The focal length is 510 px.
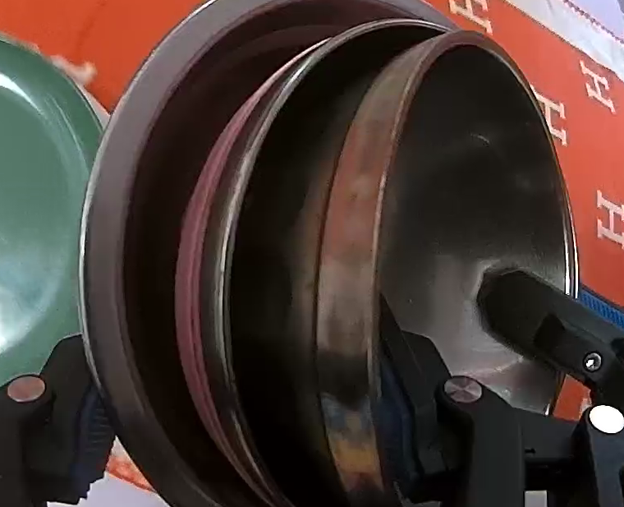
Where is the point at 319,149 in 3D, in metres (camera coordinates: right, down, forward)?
(0.001, -0.016, 0.080)

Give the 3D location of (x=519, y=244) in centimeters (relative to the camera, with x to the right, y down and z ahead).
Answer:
(6.6, -0.1, 15.2)

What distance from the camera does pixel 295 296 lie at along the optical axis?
0.077 meters

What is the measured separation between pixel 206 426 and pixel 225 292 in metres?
0.028

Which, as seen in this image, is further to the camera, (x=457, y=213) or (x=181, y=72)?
(x=457, y=213)

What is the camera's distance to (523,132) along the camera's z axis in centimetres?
13.8

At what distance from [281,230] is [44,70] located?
17.5 centimetres

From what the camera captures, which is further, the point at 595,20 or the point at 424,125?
the point at 595,20

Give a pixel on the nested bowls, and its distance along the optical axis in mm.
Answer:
(323, 267), 75 mm

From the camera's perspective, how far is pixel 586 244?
37.0 cm

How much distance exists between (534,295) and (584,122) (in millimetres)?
358

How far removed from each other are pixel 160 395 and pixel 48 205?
15.8 centimetres

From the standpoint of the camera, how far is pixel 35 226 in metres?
0.204

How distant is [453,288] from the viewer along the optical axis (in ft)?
0.499

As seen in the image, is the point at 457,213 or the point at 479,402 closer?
the point at 479,402

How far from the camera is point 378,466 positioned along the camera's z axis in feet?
0.251

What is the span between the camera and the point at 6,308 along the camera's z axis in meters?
0.198

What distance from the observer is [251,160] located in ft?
0.249
